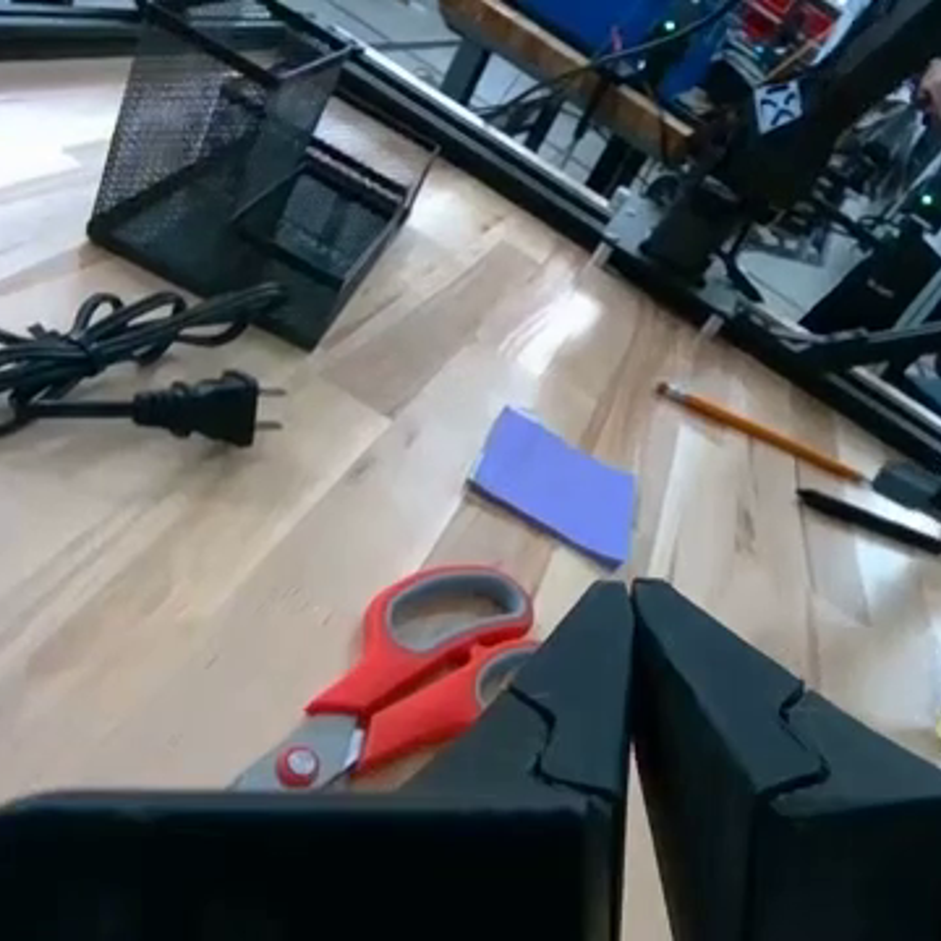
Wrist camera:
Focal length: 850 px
Q: Suppose the organizer at (247, 179) moved straight down the image without any sideways drift. Would it end up in the left half of the frame?
A: yes
Q: If you stood behind the camera looking the way it points, which hand would be on the side of the organizer at (247, 179): right or left?
A: left
